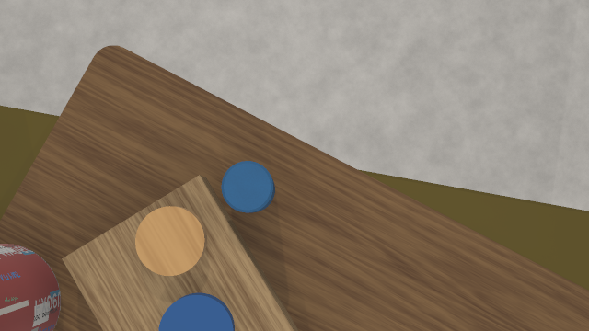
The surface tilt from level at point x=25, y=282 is 90 degrees.
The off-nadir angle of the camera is 5 degrees.
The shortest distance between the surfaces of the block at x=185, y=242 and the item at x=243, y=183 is 0.6 centimetres.
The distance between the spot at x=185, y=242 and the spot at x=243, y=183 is 4.8 centimetres.
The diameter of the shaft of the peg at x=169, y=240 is 4.0 centimetres.
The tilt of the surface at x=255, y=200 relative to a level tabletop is 0 degrees.
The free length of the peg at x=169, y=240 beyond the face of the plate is 1.0 centimetres.
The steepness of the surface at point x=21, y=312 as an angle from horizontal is 90 degrees.
